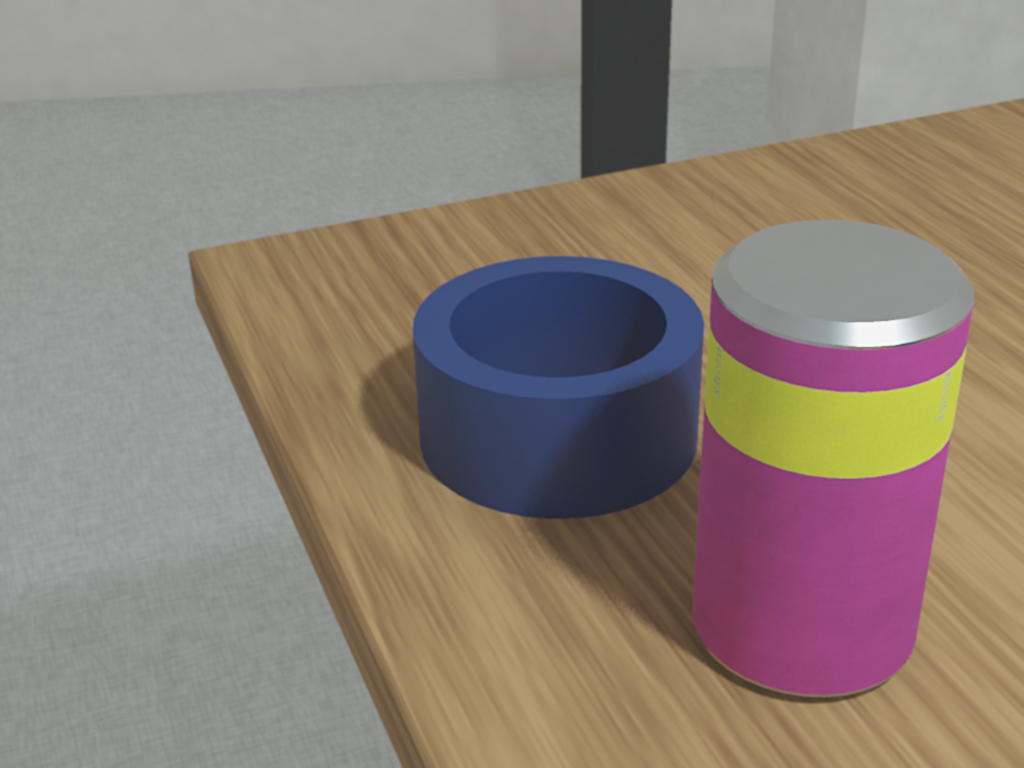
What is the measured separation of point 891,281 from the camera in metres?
0.356

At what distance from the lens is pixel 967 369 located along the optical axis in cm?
55.2

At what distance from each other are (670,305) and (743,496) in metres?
0.140

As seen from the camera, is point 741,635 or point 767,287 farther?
point 741,635

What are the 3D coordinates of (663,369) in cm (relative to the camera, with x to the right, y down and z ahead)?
(5.0, -0.5, 46.5)

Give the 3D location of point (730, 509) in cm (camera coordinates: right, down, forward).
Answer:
(5.9, 3.4, 38.0)

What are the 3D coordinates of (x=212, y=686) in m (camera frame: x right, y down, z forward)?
(-0.293, 0.296, 1.384)

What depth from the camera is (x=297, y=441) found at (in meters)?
0.519

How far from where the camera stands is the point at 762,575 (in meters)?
0.381

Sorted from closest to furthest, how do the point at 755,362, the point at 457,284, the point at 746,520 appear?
1. the point at 755,362
2. the point at 746,520
3. the point at 457,284

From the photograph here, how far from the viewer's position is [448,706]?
0.402 metres

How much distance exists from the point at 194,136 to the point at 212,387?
91.0 cm

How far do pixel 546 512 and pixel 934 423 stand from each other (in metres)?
0.155

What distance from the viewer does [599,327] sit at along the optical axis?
53.4cm

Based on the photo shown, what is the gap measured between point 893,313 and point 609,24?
1518mm

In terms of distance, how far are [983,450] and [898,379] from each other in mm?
180

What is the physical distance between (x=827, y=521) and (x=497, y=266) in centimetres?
20.3

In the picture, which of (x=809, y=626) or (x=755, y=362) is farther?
(x=809, y=626)

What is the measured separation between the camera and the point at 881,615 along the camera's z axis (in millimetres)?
385

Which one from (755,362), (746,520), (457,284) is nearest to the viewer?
(755,362)

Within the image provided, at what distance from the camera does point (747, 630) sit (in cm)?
39.4

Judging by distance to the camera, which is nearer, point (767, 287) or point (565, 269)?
point (767, 287)

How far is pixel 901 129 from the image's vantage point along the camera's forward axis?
30.11 inches
